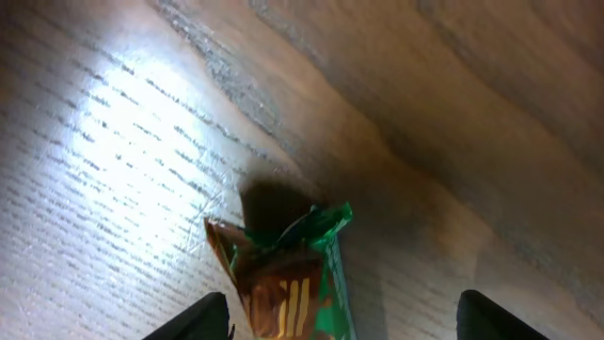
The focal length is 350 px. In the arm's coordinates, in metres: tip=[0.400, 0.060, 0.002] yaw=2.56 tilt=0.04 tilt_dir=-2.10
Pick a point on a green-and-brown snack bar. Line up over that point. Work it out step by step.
Green-and-brown snack bar: pixel (293, 299)
Going straight down, the gripper lands at: (337, 318)
Gap right in the picture ≈ -0.010 m
Gap up in the picture ≈ 0.012 m
Picture right, in the arm's axes = (cos(yaw), sin(yaw)) = (cos(2.56), sin(2.56)) = (-0.836, 0.549)
Picture up, in the arm's axes = (-sin(yaw), cos(yaw)) = (-0.549, -0.836)
Move = gap right * picture right + gap up * picture up = -0.010 * (-0.836, 0.549) + 0.012 * (-0.549, -0.836) = (0.002, -0.016) m
Goal = tip + move = (0.400, 0.060) + (0.002, -0.016) = (0.402, 0.044) m
Length of the move = sqrt(0.002^2 + (-0.016)^2) = 0.016 m
Already lined up (within 0.02 m)? 0.016 < 0.02, so yes
